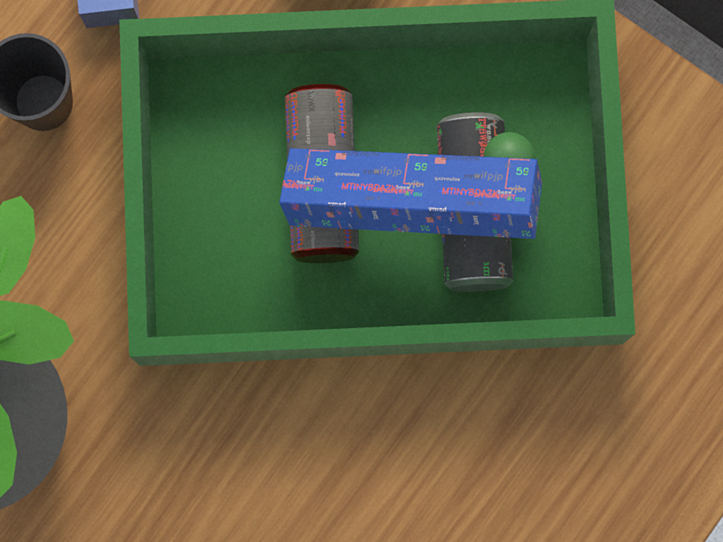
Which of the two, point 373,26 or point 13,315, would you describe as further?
point 373,26

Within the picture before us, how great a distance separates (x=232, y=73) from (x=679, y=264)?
38.7 centimetres

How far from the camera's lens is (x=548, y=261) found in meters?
1.585

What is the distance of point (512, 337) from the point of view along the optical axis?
150.4 cm

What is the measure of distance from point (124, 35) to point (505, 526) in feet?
1.574

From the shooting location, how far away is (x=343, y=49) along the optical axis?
160.3 cm

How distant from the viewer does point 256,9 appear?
63.65 inches

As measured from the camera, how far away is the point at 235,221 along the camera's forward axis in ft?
5.215

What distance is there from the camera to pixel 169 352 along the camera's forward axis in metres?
1.502

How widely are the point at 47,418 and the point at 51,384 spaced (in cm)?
2.5

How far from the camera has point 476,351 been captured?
157.8 cm

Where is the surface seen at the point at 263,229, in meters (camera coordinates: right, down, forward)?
(-0.077, -0.033, 1.588)

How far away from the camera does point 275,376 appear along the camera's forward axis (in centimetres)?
157.5

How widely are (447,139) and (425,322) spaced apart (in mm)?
145

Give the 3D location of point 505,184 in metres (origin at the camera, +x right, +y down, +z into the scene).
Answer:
(0.105, -0.063, 1.465)

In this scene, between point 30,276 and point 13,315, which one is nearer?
point 13,315

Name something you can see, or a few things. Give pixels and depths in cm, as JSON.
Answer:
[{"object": "cup", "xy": [34, 82], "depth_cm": 160.4}]
